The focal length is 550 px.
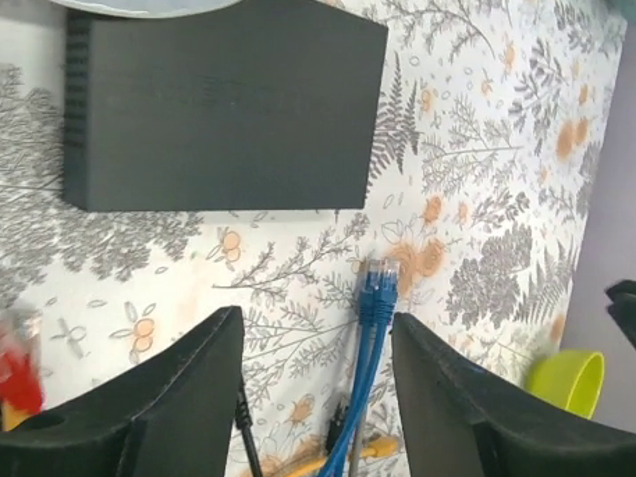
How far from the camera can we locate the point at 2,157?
0.200 metres

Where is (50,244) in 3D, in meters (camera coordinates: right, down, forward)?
(-0.107, 0.002, 0.218)

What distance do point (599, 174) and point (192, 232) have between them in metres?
0.582

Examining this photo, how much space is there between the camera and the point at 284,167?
26.3cm

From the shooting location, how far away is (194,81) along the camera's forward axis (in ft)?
0.721

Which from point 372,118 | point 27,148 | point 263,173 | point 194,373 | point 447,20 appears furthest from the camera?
point 447,20

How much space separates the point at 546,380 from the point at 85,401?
613mm

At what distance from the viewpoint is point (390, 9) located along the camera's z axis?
1.078ft

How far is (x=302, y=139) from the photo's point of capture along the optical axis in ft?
0.876

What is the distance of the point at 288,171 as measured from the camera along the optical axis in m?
0.265

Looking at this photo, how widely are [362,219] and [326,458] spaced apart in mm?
165

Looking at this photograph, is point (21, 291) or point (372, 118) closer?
point (21, 291)

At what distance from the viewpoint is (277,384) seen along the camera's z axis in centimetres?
32.8

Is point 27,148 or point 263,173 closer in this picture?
point 27,148

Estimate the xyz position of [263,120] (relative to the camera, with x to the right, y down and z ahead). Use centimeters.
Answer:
(-2.4, -5.3, 24.8)

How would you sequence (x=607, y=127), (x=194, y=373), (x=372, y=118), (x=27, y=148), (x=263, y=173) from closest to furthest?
(x=194, y=373)
(x=27, y=148)
(x=263, y=173)
(x=372, y=118)
(x=607, y=127)

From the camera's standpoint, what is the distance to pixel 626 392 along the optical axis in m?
0.675

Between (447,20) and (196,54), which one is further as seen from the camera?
(447,20)

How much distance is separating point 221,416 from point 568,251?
0.592 m

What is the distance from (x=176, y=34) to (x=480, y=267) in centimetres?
35.0

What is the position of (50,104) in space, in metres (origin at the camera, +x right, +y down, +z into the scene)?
(-0.101, -0.051, 0.208)

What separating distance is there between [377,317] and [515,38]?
10.13 inches

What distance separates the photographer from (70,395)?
0.236m
